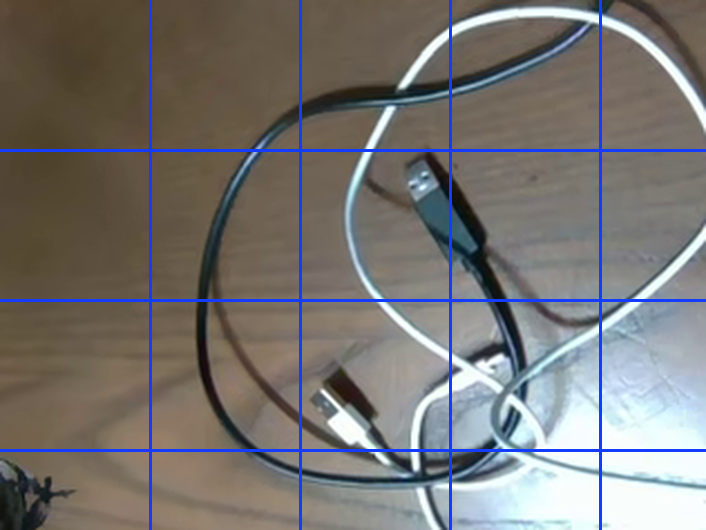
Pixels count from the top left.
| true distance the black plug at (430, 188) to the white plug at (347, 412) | 10 centimeters |
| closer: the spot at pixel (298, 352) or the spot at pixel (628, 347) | the spot at pixel (628, 347) |
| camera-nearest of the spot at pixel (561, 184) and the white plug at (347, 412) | the spot at pixel (561, 184) |
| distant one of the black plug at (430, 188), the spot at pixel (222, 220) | the spot at pixel (222, 220) |
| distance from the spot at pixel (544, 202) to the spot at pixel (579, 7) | 7 centimeters |
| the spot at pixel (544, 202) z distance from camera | 25 centimeters |
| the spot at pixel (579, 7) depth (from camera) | 24 centimeters |
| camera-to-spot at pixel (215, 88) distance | 31 centimeters |
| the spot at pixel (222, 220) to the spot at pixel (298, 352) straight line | 7 centimeters |
